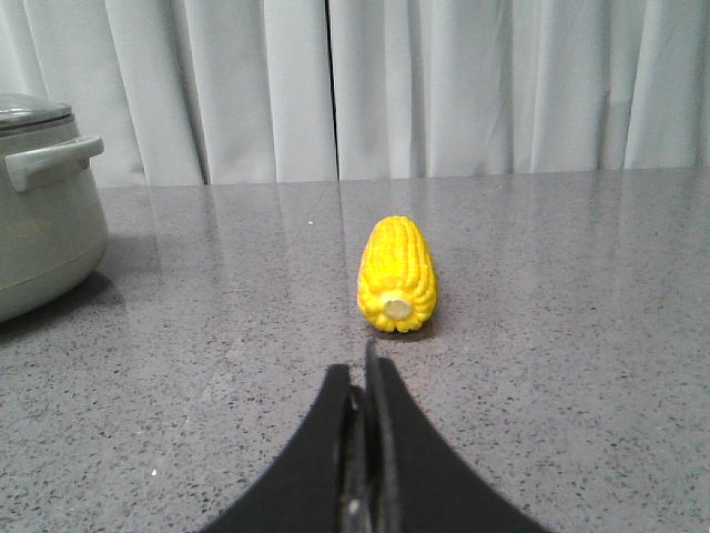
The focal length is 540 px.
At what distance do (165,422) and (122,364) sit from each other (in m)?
0.076

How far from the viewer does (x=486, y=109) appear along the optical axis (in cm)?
73.1

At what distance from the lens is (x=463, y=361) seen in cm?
32.1

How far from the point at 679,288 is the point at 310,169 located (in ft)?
1.671

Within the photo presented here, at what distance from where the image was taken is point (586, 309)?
0.373 meters

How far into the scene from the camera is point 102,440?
0.899 feet

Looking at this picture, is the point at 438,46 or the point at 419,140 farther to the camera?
the point at 419,140

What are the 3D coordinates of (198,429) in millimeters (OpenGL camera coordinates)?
(-77, -89, -277)

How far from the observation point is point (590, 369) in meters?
0.306

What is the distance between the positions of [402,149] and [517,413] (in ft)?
1.776

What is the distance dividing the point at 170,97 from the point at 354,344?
0.551 meters

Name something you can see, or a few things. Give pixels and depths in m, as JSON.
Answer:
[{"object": "corn", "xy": [398, 275], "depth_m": 0.338}, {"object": "pot", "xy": [44, 212], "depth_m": 0.387}]

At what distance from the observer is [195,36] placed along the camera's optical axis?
720 mm

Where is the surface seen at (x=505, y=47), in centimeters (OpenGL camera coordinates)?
(19.5, 26.1, -69.7)

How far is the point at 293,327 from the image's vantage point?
1.231 ft

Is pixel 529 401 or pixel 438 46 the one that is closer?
pixel 529 401

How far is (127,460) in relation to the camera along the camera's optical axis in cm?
25.9

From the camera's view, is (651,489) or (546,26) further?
(546,26)
